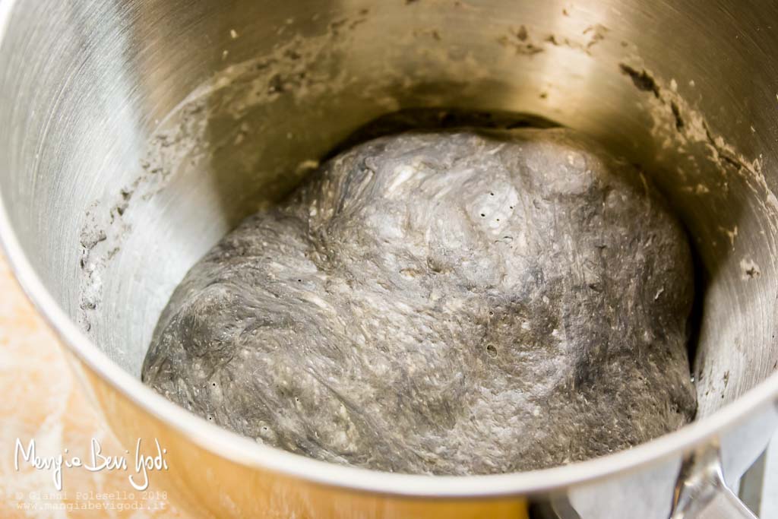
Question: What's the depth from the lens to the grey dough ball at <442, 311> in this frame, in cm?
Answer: 33.1

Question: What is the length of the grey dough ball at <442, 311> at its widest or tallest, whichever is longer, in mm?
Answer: 165

